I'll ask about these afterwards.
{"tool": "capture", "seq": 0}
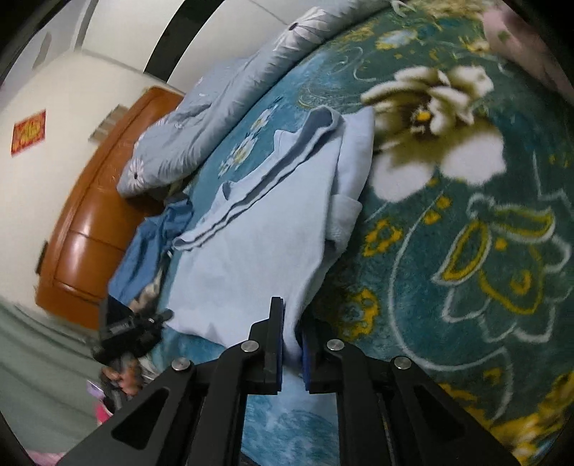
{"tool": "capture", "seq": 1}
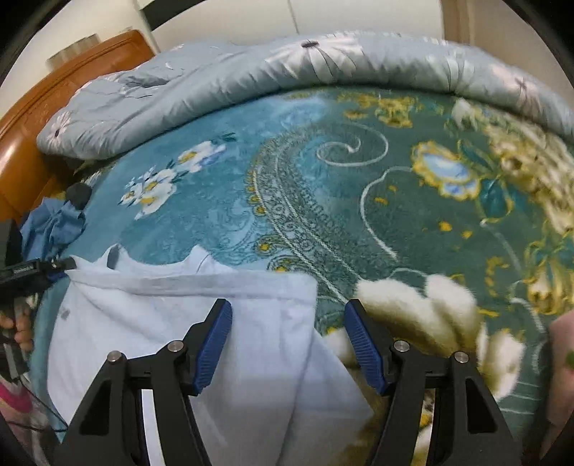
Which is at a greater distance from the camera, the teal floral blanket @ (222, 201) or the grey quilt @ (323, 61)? The grey quilt is further.
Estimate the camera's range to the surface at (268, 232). It's 17 centimetres away.
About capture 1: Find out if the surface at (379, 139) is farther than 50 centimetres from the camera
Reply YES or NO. NO
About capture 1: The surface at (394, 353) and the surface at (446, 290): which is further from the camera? The more distant is the surface at (446, 290).
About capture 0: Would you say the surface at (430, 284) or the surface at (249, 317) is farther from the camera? Farther: the surface at (249, 317)
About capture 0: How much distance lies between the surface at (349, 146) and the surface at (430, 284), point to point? It's about 11 centimetres.
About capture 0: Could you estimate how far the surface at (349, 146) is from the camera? Maybe 14 centimetres.
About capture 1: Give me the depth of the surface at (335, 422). Estimated at 9 centimetres.
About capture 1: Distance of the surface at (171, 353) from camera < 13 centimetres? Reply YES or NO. YES
